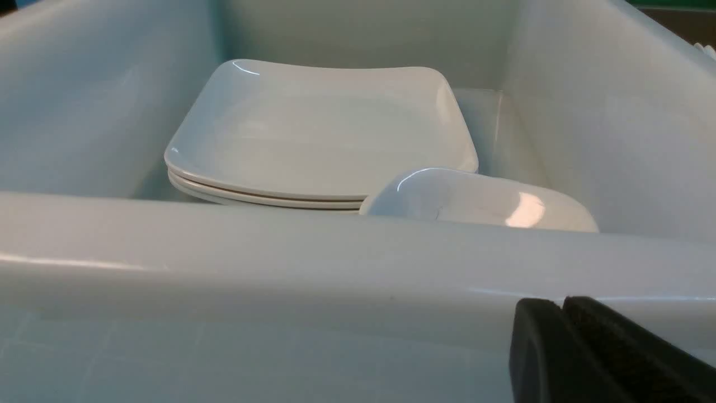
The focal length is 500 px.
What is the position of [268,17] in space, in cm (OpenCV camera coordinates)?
(-9.8, -20.3, 54.1)

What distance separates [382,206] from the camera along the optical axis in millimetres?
288

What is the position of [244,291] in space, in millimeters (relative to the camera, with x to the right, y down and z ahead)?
(-30, 22, 132)

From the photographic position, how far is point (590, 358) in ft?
0.302

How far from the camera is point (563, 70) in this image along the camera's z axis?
1.441 ft

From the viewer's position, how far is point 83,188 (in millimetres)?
338

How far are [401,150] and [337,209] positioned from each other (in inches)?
3.73

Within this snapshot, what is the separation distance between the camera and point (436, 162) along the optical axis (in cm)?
39.1

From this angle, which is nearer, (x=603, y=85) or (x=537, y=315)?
(x=537, y=315)

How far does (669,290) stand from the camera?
132 millimetres

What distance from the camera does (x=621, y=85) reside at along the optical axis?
337mm

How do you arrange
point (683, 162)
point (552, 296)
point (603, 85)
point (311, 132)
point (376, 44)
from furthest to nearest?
point (376, 44) > point (311, 132) > point (603, 85) > point (683, 162) > point (552, 296)

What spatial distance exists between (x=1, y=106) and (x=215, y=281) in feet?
0.710

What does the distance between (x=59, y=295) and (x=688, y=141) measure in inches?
11.28

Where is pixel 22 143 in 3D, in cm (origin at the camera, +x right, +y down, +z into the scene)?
(-18.8, -3.6, 28.3)

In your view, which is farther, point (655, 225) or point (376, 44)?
point (376, 44)

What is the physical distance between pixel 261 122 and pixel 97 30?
14.2cm

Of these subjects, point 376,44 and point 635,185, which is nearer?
point 635,185

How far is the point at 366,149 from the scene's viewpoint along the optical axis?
1.359ft

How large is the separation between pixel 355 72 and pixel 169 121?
0.615 feet

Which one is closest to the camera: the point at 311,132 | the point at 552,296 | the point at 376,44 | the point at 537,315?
the point at 537,315

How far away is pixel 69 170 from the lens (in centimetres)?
32.3

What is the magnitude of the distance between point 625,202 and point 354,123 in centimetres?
22.9
